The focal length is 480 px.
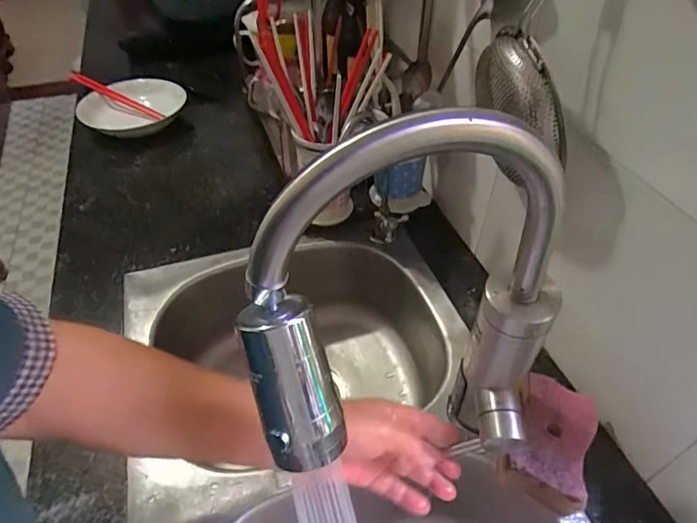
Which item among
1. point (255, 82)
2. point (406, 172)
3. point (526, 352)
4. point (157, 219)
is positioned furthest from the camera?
point (255, 82)

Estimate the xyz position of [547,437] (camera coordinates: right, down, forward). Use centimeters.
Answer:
(19.0, 16.8, 45.5)

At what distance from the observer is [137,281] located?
2.155 feet

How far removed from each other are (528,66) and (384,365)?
1.506ft

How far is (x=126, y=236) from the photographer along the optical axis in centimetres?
74.5

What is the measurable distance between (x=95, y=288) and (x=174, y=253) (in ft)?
0.381

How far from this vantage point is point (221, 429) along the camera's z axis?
36.9cm

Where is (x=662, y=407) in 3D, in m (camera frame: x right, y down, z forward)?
(0.296, 0.138, 0.449)

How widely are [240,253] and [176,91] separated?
518 mm

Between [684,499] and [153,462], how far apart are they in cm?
50.0

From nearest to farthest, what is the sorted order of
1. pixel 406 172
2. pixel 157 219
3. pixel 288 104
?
1. pixel 288 104
2. pixel 406 172
3. pixel 157 219

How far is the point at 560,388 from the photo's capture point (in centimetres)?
49.0

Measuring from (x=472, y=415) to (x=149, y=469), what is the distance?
32.5 centimetres

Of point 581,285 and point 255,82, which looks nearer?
point 581,285

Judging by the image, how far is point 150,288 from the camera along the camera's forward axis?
0.640m

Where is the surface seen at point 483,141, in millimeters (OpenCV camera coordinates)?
(66, -58, 233)

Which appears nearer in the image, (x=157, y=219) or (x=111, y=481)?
(x=111, y=481)

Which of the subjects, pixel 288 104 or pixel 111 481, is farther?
pixel 288 104

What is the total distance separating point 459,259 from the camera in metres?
0.710

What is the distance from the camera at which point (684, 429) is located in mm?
423

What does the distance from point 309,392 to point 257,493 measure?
0.236 meters

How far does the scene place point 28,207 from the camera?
6.790 ft

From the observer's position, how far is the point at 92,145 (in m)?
0.911
